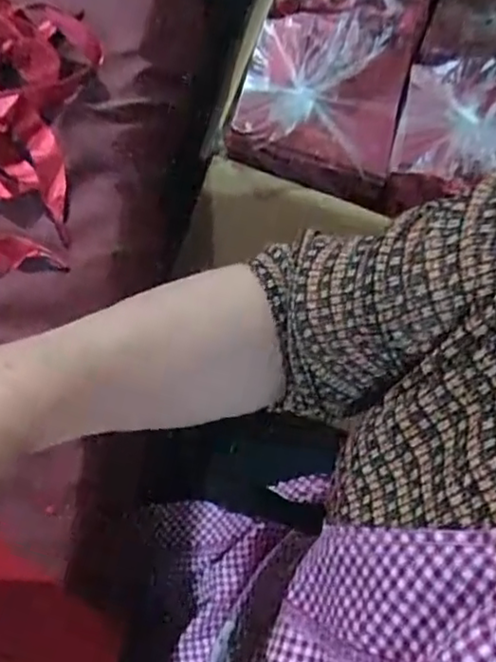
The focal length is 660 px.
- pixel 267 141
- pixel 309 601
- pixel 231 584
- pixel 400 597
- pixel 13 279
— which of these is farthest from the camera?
pixel 267 141

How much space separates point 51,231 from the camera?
0.426 m

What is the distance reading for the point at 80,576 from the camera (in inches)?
20.32

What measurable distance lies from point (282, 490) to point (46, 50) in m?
0.368

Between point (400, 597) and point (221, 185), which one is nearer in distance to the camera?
point (400, 597)

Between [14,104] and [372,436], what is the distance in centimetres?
32.1

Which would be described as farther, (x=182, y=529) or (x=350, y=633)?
(x=182, y=529)

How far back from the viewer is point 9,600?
29.4 centimetres

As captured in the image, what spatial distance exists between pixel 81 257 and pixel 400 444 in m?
0.236

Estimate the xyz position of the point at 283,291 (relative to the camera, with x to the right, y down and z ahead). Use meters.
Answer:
(0.016, -0.020, 0.347)

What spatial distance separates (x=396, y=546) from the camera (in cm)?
27.0

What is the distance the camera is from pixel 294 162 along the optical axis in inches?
23.39

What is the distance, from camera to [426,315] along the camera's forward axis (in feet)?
0.949

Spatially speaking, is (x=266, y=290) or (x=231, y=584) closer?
(x=266, y=290)

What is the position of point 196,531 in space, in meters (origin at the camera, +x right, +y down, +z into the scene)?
(-0.043, 0.167, 0.541)

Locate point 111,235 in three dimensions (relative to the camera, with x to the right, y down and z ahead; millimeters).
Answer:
(-90, -62, 430)

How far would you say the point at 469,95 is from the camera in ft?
2.057

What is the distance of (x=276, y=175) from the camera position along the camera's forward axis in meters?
0.597

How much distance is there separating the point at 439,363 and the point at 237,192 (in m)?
0.354

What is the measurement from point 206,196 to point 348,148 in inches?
5.03

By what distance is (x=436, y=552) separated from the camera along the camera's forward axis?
0.830 feet

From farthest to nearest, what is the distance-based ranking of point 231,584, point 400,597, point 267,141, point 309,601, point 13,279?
point 267,141, point 231,584, point 13,279, point 309,601, point 400,597

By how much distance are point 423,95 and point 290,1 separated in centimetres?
16.8
